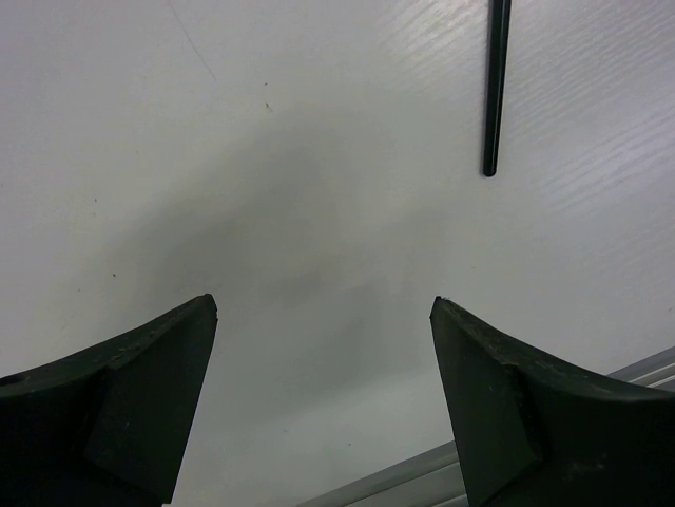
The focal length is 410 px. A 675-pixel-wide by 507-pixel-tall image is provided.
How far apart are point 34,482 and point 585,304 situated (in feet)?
0.721

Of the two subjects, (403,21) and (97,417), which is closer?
(97,417)

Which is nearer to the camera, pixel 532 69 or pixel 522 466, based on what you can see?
pixel 522 466

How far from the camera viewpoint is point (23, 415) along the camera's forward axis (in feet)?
0.201

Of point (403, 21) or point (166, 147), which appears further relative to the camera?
point (166, 147)

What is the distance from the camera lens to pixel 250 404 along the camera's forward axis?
0.798 feet

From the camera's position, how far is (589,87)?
0.168 meters

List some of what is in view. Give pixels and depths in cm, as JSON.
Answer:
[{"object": "stick", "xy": [496, 86], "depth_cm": 16.7}]

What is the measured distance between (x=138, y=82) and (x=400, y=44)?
115 millimetres

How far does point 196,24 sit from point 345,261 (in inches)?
4.80

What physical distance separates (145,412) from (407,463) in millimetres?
198

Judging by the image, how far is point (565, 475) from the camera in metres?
0.064

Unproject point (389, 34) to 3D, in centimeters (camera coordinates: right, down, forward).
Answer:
(2.0, -8.9, 16.7)

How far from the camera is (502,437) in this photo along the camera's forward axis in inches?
3.38

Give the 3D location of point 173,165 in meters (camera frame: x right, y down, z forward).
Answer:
(-0.079, -0.042, 0.193)

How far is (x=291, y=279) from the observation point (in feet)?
0.692

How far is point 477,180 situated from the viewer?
0.185 meters

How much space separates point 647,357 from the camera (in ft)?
0.694
